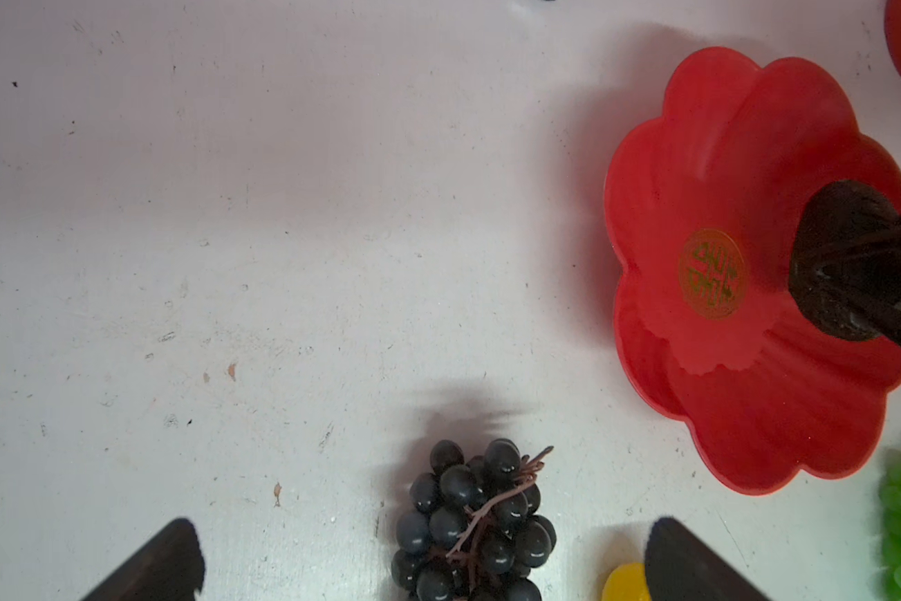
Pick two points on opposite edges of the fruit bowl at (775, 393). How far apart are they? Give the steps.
Real span ≈ 24.1 cm
Opposite edges: (755, 64), (761, 493)
Apparent span = √((761 - 755)² + (493 - 64)²) = 429 px
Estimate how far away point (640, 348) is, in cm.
28.5
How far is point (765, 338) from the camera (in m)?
0.336
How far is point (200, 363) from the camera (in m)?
0.236
